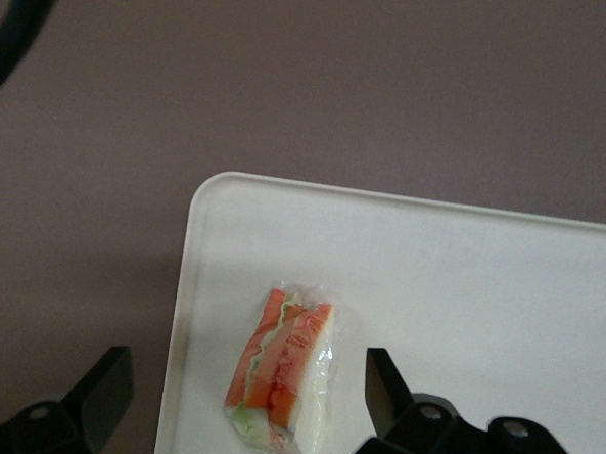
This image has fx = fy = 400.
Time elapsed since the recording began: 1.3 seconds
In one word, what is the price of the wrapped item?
Unknown

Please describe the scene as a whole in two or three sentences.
A white tray with rounded corners and a raised rim rests on a plain brownish-grey surface. A food item in clear wrapping, with orange-red, white and light green parts, lies on the tray. Two black gripper fingers are visible along the bottom of the view.

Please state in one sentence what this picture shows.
The picture shows a plastic-wrapped food item, resembling a sandwich, on a white tray, with black gripper fingers at the bottom edge.

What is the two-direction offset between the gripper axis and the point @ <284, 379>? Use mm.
right 14mm and down 58mm

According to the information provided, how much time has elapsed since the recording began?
1.3 seconds

